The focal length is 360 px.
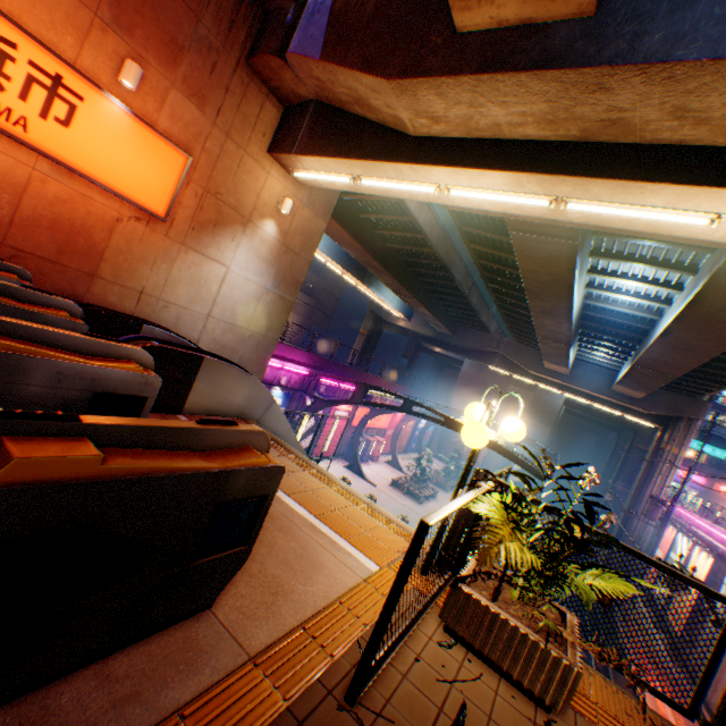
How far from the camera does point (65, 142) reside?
672 cm

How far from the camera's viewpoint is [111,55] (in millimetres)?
6957

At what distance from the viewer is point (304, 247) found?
12578mm

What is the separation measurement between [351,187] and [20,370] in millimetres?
9263

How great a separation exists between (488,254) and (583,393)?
21.0m

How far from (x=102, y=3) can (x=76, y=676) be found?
32.8ft

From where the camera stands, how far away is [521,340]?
34281 mm

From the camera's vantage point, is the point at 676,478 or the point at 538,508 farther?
the point at 676,478

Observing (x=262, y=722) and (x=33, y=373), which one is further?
(x=33, y=373)

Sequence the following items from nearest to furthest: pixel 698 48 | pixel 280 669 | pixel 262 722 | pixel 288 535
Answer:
pixel 262 722 < pixel 280 669 < pixel 288 535 < pixel 698 48

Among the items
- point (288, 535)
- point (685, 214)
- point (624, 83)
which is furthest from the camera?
point (685, 214)

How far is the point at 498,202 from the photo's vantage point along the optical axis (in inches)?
309

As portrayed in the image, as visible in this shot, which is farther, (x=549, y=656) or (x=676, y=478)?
(x=676, y=478)

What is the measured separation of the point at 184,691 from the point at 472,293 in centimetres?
2862

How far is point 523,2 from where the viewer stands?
17.4 ft

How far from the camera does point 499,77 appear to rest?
223 inches

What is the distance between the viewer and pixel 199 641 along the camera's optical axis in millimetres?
2217

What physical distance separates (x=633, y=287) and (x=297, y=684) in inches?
727

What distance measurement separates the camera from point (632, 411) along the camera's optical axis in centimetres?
3106

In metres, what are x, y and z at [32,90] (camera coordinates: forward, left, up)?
(6.18, 5.63, 4.64)

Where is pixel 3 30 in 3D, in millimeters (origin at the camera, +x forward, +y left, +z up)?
(5719, 5656, 5245)

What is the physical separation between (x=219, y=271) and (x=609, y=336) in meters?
22.3

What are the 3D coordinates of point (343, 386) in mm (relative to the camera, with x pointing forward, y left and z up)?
(23859, 1305, -1528)
